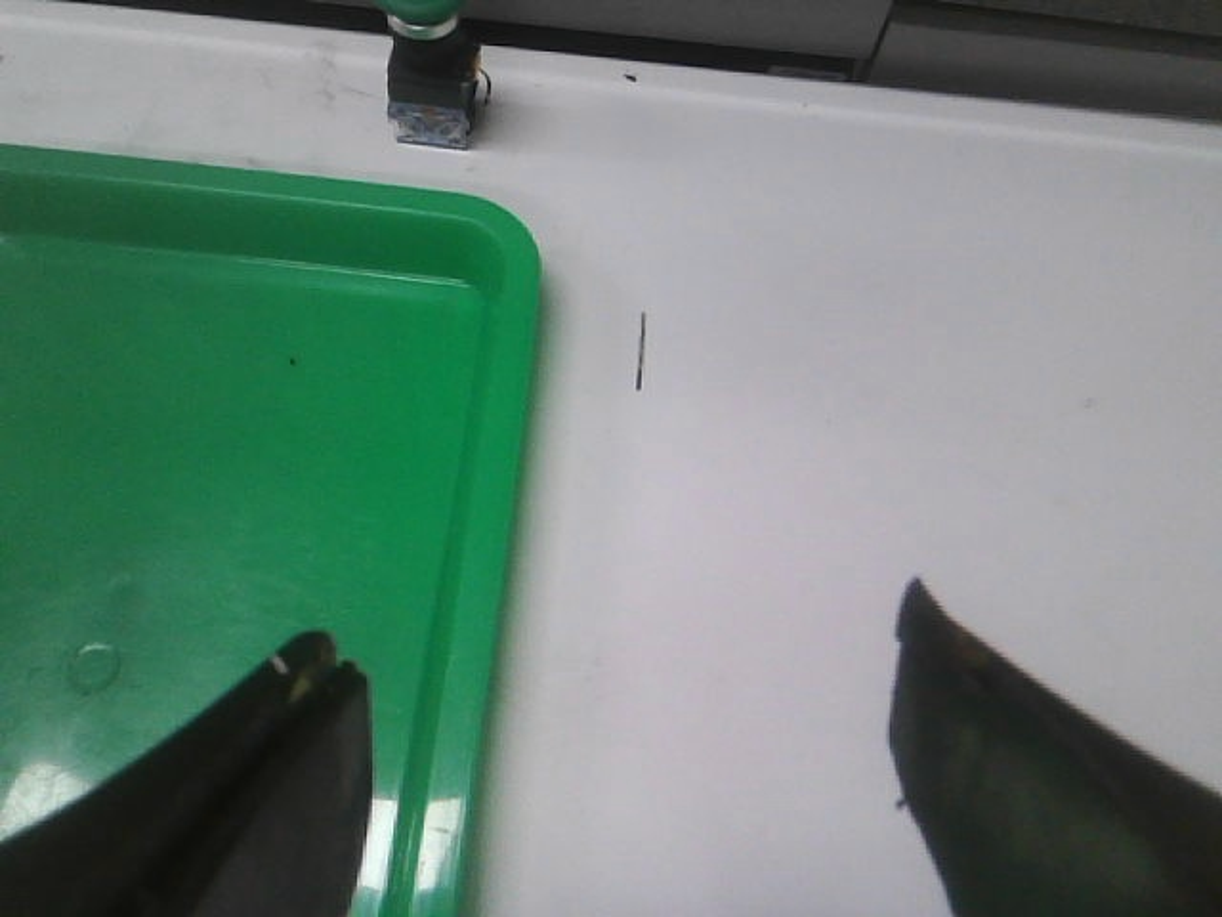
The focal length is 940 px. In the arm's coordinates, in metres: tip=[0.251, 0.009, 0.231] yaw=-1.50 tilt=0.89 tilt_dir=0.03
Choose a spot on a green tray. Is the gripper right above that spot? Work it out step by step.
Green tray: pixel (264, 373)
Where the gripper would land: (596, 873)
Offset right in the image ≈ -0.127 m
Offset up in the image ≈ 0.174 m
Image right, in the arm's axes = (cos(yaw), sin(yaw)) = (cos(-1.50), sin(-1.50)) = (0.071, -0.997)
Image up, in the arm's axes = (-sin(yaw), cos(yaw)) = (0.997, 0.071)
Move = offset right × image right + offset up × image up = -0.127 × (0.071, -0.997) + 0.174 × (0.997, 0.071) = (0.164, 0.139) m
Target = tip + move = (0.251, 0.009) + (0.164, 0.139) = (0.415, 0.148) m
Distance to move = √(0.164² + 0.139²) = 0.215 m
Lined up (within 0.02 m)? 0.215 ≥ 0.02, so no
